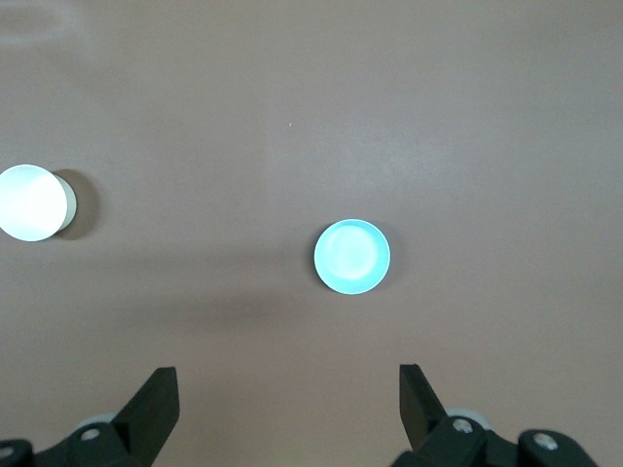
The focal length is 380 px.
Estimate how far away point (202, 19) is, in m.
0.603
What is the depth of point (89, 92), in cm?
61.6
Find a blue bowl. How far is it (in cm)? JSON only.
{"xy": [351, 253], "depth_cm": 63.5}
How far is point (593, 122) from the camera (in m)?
0.614
